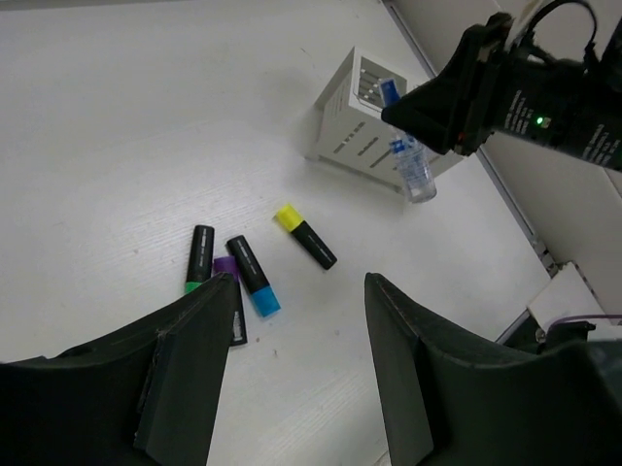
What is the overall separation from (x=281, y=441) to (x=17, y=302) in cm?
30.6

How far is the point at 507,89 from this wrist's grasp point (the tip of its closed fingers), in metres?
0.23

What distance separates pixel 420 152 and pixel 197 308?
323 mm

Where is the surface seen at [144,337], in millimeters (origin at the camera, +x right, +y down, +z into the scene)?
(-37, 22, 83)

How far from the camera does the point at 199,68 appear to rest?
53.5 centimetres

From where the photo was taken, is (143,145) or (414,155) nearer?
(414,155)

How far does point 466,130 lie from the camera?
0.988ft

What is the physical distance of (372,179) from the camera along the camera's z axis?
610 millimetres

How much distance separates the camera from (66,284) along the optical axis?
384 millimetres

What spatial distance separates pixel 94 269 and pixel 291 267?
0.23m

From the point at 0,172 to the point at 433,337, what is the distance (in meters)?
0.48

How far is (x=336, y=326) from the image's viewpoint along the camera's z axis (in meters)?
0.50

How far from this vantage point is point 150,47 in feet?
1.68

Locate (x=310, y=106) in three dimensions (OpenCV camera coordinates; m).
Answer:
(-0.005, -0.210, 0.603)

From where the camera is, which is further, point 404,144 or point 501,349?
point 404,144

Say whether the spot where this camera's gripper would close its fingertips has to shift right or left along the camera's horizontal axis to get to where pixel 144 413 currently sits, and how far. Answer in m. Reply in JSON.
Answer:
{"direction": "left", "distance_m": 0.026}

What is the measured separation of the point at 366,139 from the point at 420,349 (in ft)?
1.52

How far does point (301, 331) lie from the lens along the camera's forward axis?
1.568 feet

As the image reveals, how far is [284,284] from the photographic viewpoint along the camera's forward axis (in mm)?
487

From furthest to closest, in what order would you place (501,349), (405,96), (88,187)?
(88,187)
(405,96)
(501,349)

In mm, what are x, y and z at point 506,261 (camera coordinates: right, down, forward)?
(353, 43, 692)

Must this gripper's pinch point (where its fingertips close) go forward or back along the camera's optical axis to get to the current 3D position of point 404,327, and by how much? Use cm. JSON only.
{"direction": "back", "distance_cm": 6.1}

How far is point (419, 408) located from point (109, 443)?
0.187ft

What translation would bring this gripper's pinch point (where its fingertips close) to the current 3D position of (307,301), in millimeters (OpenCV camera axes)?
(-2, 66, 345)

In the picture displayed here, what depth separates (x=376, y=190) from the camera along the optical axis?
607 mm

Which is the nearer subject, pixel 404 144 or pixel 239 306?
pixel 404 144

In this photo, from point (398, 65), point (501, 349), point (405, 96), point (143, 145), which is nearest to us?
point (501, 349)
